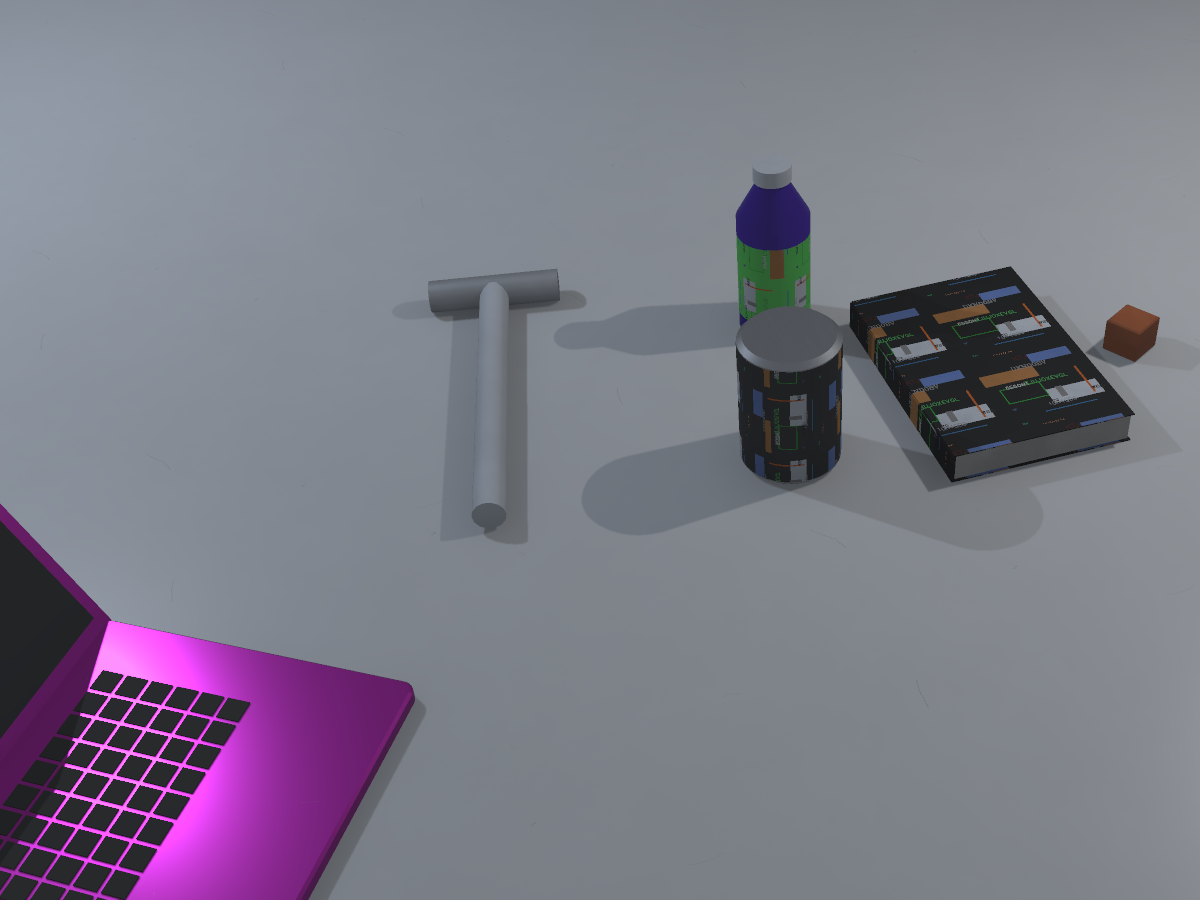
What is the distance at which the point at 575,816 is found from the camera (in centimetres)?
90.0

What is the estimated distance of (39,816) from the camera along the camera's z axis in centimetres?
92.1

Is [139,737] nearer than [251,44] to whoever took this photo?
Yes

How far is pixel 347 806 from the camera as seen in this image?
0.906m

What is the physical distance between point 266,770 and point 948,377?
567 millimetres

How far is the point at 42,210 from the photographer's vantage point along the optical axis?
1.506 m

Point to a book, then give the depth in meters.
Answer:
[988, 374], 1.139 meters

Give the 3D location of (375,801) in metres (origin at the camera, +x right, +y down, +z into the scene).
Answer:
(-0.136, 0.212, 0.921)

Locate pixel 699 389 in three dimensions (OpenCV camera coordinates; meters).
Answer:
(0.078, -0.047, 1.197)

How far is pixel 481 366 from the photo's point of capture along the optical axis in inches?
47.49

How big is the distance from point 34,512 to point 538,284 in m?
0.441

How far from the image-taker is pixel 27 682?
0.983 m

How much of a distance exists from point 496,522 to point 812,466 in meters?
0.229

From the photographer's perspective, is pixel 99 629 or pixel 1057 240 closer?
pixel 99 629

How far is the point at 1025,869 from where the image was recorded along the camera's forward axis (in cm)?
84.6

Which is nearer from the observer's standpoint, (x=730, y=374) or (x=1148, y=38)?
(x=730, y=374)

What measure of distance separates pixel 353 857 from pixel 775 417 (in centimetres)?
40.9

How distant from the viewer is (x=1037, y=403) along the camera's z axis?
3.638 feet

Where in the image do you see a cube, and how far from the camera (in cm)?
[1131, 332], 116.0 cm
